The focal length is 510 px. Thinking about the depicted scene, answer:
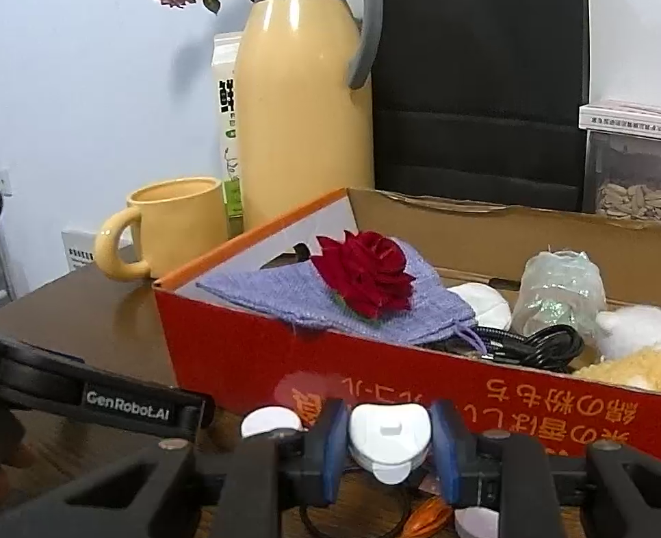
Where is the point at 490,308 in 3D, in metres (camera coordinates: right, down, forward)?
(0.111, 0.027, 0.342)

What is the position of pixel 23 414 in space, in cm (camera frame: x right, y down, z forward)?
(-20.3, 9.1, 27.9)

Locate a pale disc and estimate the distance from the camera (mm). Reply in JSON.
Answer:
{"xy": [477, 526], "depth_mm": 177}

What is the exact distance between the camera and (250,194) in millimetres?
505

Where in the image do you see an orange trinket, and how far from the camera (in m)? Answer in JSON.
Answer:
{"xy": [423, 522], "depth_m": 0.185}

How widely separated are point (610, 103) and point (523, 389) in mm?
431

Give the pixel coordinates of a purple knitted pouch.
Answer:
(289, 294)

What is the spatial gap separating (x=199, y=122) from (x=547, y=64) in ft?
2.05

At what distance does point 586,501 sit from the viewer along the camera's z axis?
0.08 metres

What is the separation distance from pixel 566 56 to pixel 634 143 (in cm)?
11.0

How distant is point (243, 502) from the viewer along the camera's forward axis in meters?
0.07

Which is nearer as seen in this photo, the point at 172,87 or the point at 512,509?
the point at 512,509

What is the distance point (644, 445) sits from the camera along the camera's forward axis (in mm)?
159

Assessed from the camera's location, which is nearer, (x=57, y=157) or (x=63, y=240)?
(x=57, y=157)

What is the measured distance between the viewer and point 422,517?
187mm

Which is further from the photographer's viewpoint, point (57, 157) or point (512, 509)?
point (57, 157)

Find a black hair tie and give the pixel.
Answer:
[354,529]

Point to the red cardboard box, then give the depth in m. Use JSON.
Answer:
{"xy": [525, 412], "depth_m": 0.181}

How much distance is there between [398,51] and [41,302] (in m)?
0.47

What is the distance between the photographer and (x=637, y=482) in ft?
0.23

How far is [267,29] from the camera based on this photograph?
444 mm

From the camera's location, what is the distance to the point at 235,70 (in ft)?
1.58

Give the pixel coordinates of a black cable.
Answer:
[532, 344]
